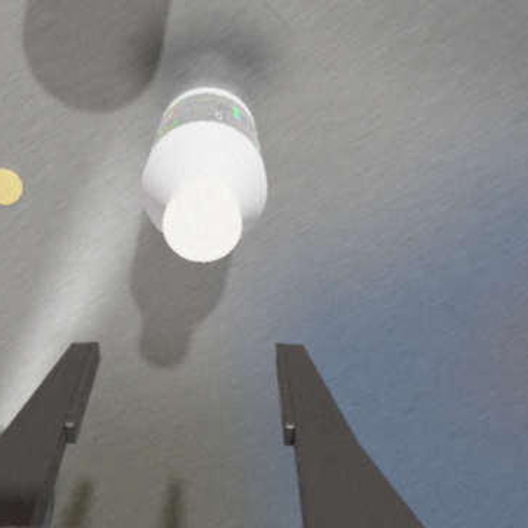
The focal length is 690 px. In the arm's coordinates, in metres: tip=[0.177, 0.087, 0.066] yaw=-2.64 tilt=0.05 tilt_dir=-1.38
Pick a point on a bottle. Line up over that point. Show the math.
Bottle: pixel (204, 175)
Spot straight below the gripper: (197, 220)
Error right in the image ≈ 0.002 m
Error up in the image ≈ 0.012 m
Image right, in the arm's axes = (cos(yaw), sin(yaw)) = (cos(-2.64), sin(-2.64)) = (-0.877, -0.481)
Image up, in the arm's axes = (-sin(yaw), cos(yaw)) = (0.481, -0.877)
Move = error right * image right + error up * image up = 0.002 * (-0.877, -0.481) + 0.012 * (0.481, -0.877) = (0.004, -0.011) m
New position = tip + move = (0.177, 0.087) + (0.004, -0.011) = (0.181, 0.076) m
Length of the move = sqrt(0.004^2 + (-0.011)^2) = 0.012 m
Already lined up (within 0.02 m)? 0.012 < 0.02, so yes
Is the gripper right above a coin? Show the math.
Coin: pixel (3, 187)
Spot straight below the gripper: (197, 220)
Error right in the image ≈ -0.118 m
Error up in the image ≈ -0.031 m (as if seen from straight overhead; perspective puts the point's pixel above the landing spot)
Image right, in the arm's axes = (cos(yaw), sin(yaw)) = (cos(-2.64), sin(-2.64)) = (-0.877, -0.481)
Image up, in the arm's axes = (-sin(yaw), cos(yaw)) = (0.481, -0.877)
Move = error right * image right + error up * image up = -0.118 * (-0.877, -0.481) + (-0.031) * (0.481, -0.877) = (0.089, 0.084) m
New position = tip + move = (0.177, 0.087) + (0.089, 0.084) = (0.266, 0.171) m
Length of the move = sqrt(0.089^2 + 0.084^2) = 0.122 m
Lined up (within 0.02 m)? 0.122 >= 0.02, so no
